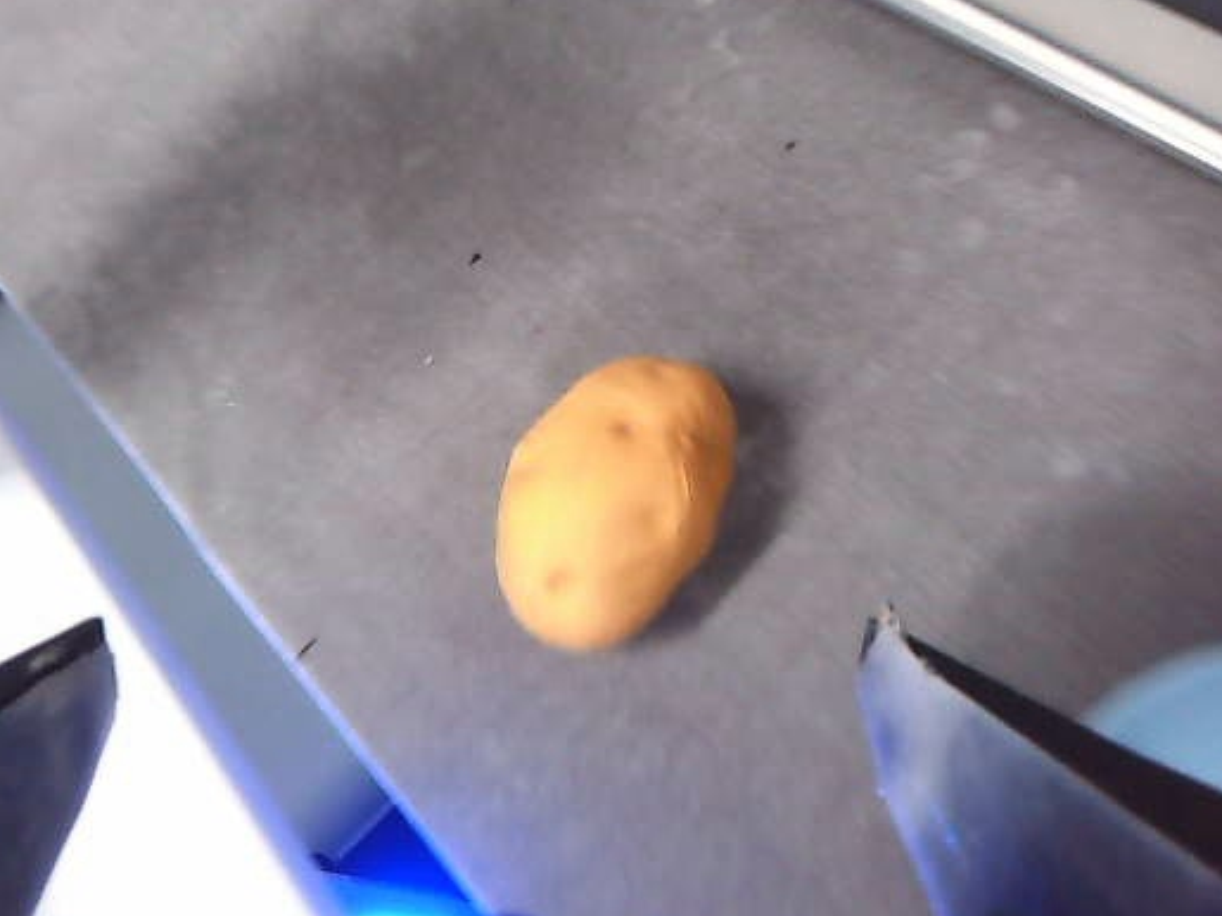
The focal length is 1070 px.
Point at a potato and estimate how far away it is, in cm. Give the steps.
Position in the image: (618, 480)
Edges: (568, 649), (652, 360)
Size in pixels = √((652 − 568)² + (649 − 360)²) = 301 px
Physical size ≈ 8.9 cm
Depth = focal length × physical size ÷ size in pixels = 1070 × 8.9 ÷ 301 = 31.6 cm
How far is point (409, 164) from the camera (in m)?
0.438
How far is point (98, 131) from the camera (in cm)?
51.2
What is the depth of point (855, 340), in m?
0.346
